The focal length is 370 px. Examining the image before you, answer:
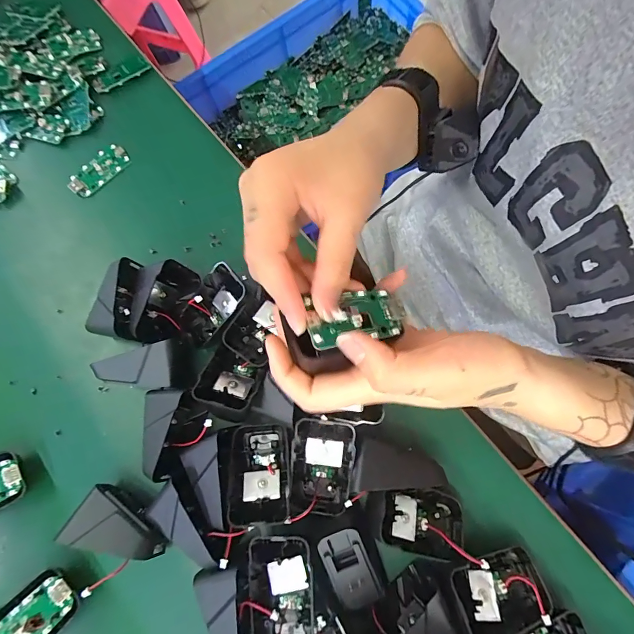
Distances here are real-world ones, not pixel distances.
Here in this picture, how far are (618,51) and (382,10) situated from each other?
80.2 cm

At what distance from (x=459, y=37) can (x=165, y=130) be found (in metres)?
0.294

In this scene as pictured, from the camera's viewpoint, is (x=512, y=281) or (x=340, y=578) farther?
(x=512, y=281)

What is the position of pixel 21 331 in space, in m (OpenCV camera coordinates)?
(-0.272, 0.013, 0.338)

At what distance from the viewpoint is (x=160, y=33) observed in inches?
43.65

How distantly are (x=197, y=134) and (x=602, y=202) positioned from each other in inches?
14.97

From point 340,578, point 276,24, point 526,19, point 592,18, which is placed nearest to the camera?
point 592,18

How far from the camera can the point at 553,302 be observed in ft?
0.818

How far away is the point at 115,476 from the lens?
30.2cm

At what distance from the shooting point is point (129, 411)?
0.314 m

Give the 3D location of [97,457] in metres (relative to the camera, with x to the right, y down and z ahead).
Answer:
(-0.184, 0.118, 0.308)

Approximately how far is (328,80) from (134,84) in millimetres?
488

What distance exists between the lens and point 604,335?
0.216m

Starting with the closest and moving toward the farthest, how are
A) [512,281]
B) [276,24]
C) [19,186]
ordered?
1. [512,281]
2. [19,186]
3. [276,24]

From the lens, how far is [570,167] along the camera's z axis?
200 millimetres

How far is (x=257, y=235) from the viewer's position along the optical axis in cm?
18.0

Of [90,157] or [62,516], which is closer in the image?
[62,516]

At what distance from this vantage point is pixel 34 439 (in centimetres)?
31.3

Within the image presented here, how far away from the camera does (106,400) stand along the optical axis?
12.54 inches

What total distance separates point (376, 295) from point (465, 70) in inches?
8.91

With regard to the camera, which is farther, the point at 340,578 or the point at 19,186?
the point at 19,186

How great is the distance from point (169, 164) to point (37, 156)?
13.5cm

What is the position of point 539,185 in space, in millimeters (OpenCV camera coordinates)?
(131, -78, 217)
